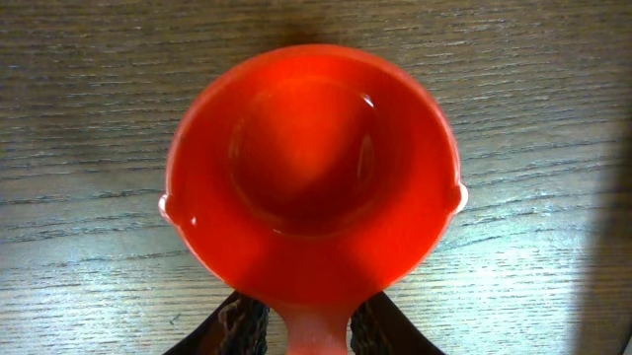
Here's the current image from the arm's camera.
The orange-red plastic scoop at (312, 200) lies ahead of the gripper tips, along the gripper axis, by 11 mm.
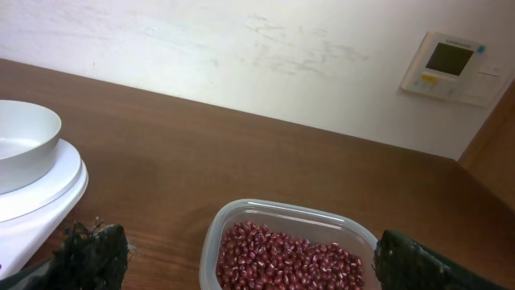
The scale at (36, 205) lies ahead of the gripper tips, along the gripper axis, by 124 mm.
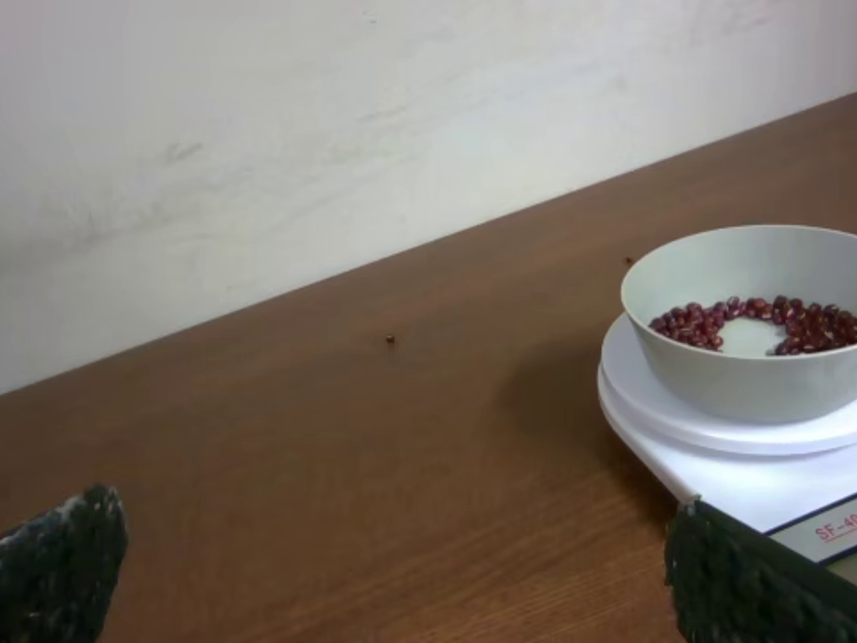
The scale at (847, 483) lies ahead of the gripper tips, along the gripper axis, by 115 mm.
